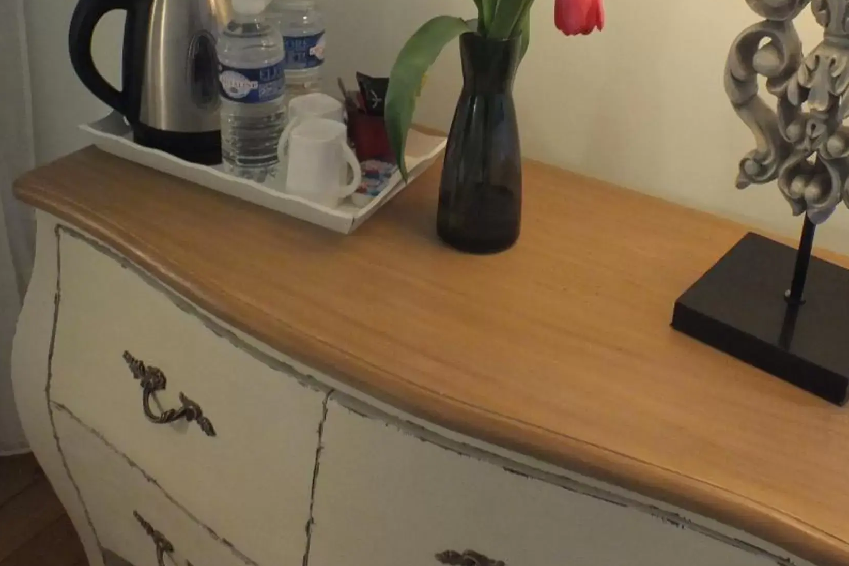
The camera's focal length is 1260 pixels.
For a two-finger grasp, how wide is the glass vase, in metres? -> around 0.08 metres
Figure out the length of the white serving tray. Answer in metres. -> around 0.34 metres
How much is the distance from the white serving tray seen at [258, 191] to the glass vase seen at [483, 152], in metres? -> around 0.25 metres
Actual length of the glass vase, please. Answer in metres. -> around 0.21 metres
